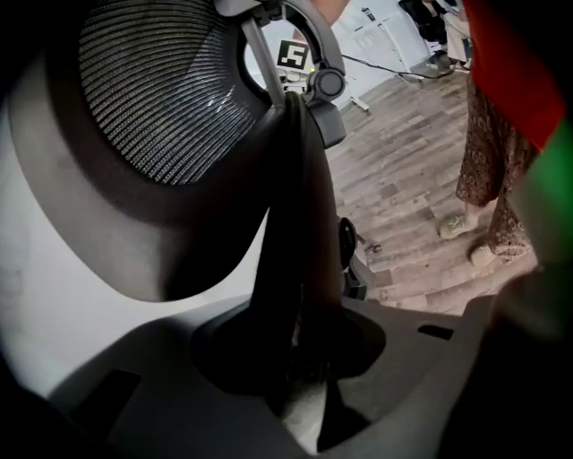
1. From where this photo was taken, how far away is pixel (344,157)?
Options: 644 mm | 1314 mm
1314 mm
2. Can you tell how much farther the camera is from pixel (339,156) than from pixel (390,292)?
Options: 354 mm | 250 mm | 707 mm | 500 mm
707 mm
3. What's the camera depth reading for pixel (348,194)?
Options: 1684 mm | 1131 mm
1131 mm
